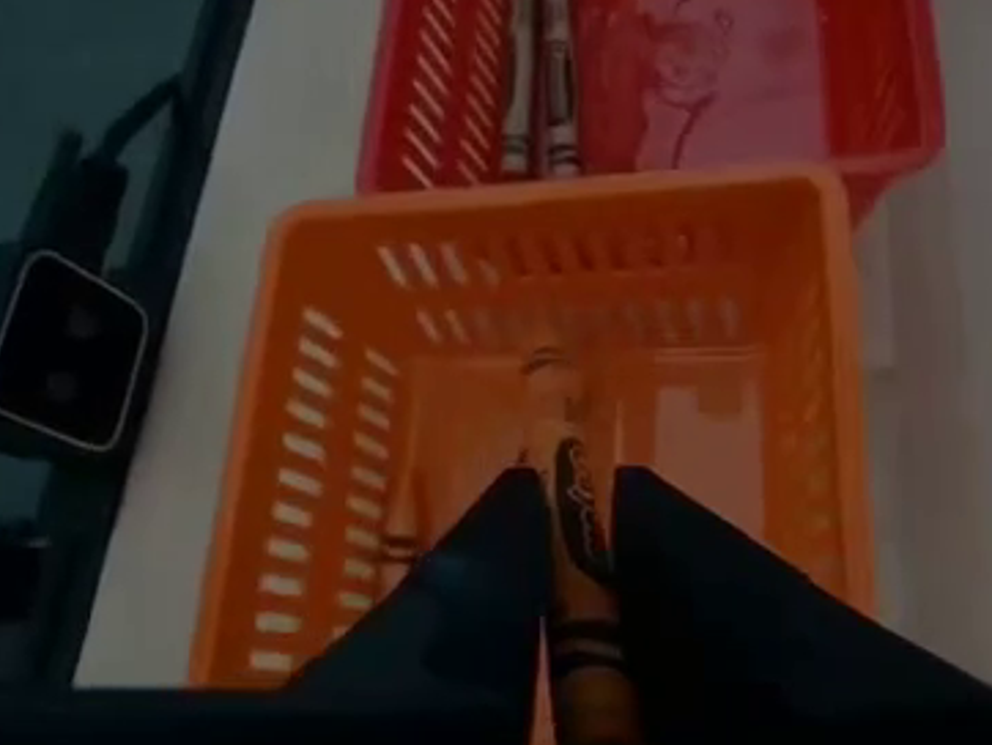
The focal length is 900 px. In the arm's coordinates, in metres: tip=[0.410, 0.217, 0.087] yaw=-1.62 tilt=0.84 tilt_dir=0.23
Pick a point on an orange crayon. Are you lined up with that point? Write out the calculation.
Orange crayon: at (585, 603)
Where the gripper would land if lowered vertically: (575, 498)
Offset right in the picture ~ 0.004 m
Offset up in the picture ~ -0.015 m
Picture right, in the arm's axes = (cos(yaw), sin(yaw)) = (cos(-1.62), sin(-1.62)) = (-0.049, -0.999)
Picture up, in the arm's axes = (-sin(yaw), cos(yaw)) = (0.999, -0.049)
Move = offset right * picture right + offset up * picture up = 0.004 * (-0.049, -0.999) + (-0.015) * (0.999, -0.049) = (-0.015, -0.003) m
New position = tip + move = (0.410, 0.217) + (-0.015, -0.003) = (0.395, 0.214) m
Length of the move = sqrt((-0.015)**2 + (-0.003)**2) = 0.015 m
Lined up (within 0.02 m)? 0.015 < 0.02, so yes
